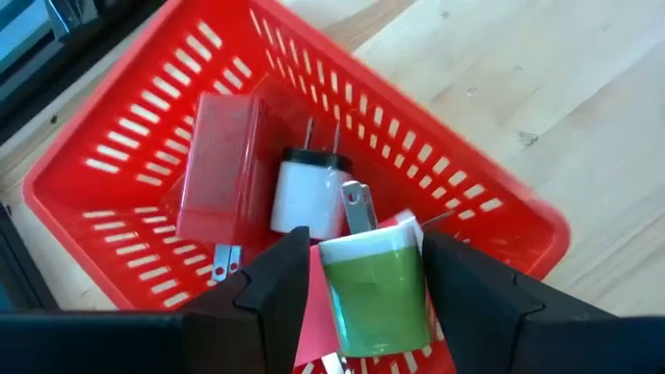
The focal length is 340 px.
[request] Depth reading at point (249,274)? Reply in plain English.
[reply] Around 7.3cm.
[request] Which one is farther, camera-wise: point (487,38) or point (552,264)? Reply in plain English.
[reply] The farther one is point (487,38).
[request] So how far away from us is point (336,129) in this picture? Reply in plain English.
[reply] That's 16.0cm.
[request] distance from camera to point (168,151)? Reply in plain English.
[reply] 16.1cm from the camera.
[request] depth of point (633,26)
Reply in plain English.
[reply] That's 14.8cm.
[request] How long would a straight line from point (65,208) to point (249,274) be? Reply in plain English.
[reply] Best guess: 10.3cm.
[request] How far would I have to move to get from point (633,26) to point (487,38) in a straight line? Reply in plain English.
[reply] Around 6.1cm.
[request] Estimate the distance from the camera to point (65,208). Reply in plain English.
[reply] Looks like 12.9cm.
